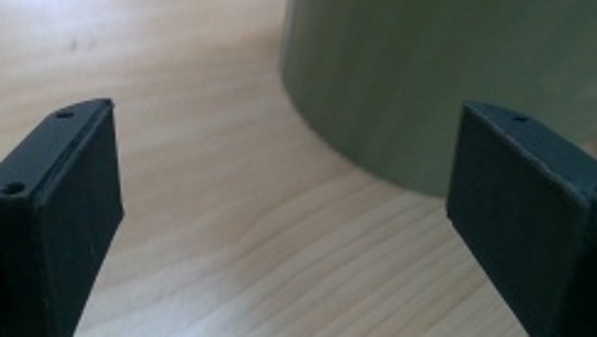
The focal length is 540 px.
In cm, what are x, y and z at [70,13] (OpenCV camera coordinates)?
(-12.8, -8.7, 28.6)

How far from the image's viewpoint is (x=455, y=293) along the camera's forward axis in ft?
0.759

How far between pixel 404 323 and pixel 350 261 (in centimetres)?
3.2

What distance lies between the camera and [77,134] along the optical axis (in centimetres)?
8.9

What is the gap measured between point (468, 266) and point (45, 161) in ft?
0.664

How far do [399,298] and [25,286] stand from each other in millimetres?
173

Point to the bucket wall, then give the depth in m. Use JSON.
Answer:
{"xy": [522, 6], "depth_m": 0.174}

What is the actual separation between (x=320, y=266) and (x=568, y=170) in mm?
149

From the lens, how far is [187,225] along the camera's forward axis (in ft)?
0.726

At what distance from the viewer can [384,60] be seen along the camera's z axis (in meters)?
0.211

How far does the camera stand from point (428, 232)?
9.77 inches

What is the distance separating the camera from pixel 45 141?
86mm

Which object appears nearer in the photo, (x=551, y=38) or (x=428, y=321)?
(x=551, y=38)

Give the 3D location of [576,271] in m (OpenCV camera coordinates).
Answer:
(0.039, 0.015, 0.080)

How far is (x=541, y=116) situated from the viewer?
213 millimetres

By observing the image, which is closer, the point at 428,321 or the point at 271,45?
the point at 428,321

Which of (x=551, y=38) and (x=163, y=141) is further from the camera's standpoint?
(x=163, y=141)

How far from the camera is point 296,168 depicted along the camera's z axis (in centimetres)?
25.3
